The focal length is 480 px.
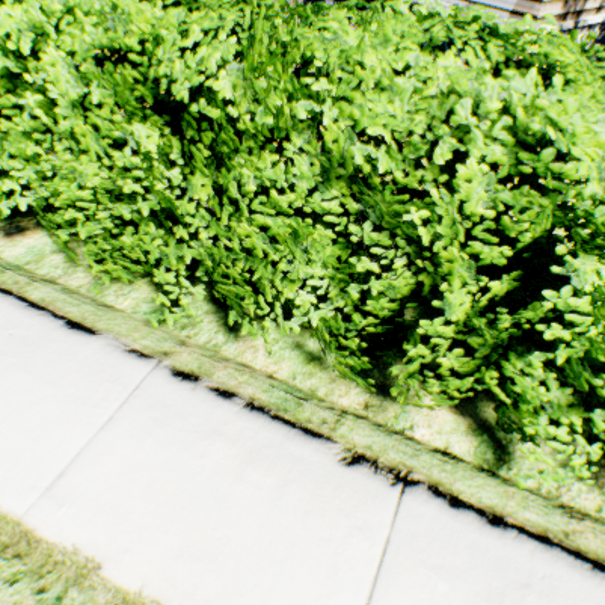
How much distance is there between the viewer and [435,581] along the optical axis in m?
2.59

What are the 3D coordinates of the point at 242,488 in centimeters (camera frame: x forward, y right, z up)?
(284, -34, -104)

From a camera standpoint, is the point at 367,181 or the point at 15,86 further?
the point at 15,86

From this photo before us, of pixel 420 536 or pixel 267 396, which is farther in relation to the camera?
pixel 267 396

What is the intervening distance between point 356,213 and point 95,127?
1.94 m

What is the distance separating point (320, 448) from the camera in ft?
10.0

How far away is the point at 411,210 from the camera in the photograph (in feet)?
7.41

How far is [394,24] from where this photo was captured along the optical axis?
278 cm

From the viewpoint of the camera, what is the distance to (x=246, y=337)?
12.4 feet

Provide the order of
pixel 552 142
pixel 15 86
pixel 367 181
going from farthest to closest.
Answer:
pixel 15 86 > pixel 367 181 > pixel 552 142

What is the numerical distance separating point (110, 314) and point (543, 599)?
3.21 metres

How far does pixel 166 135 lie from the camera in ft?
9.66

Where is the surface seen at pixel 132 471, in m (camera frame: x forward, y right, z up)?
(2.86, -0.98, -0.95)

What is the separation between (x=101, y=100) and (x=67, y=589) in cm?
262

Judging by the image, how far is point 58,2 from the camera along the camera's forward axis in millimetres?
2625

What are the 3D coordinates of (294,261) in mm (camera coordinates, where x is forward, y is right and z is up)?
(2819, -46, 248)

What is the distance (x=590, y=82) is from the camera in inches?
95.0

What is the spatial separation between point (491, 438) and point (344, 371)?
3.56 feet

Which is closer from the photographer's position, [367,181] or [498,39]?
[367,181]

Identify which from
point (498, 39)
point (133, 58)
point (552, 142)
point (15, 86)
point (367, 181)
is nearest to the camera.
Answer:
point (552, 142)

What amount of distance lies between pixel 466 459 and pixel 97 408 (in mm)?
2375

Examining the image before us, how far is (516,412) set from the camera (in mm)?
2842

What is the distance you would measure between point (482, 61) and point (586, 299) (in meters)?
1.20
